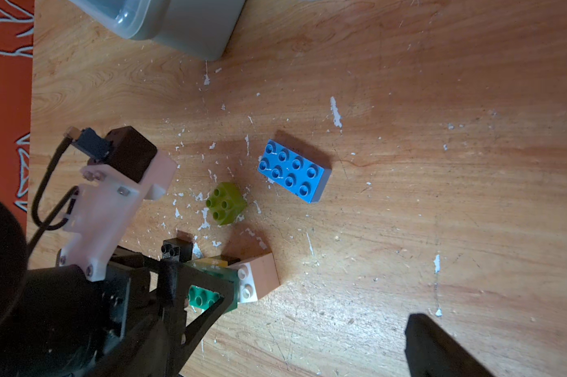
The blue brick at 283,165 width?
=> 3.1 cm.
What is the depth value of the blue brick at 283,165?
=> 25.0 cm.
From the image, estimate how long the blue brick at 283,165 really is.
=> 6.6 cm.
